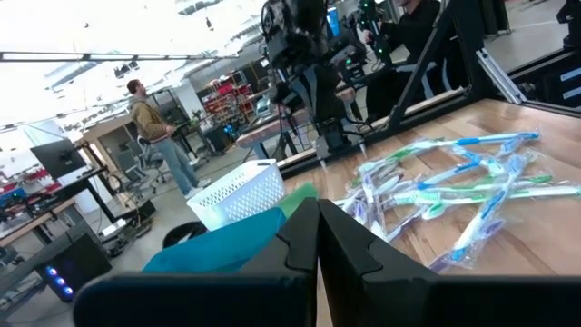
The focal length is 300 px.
Q1. is the gripper right of the toothbrush at pixel (517, 160)
(yes/no)
A1. no

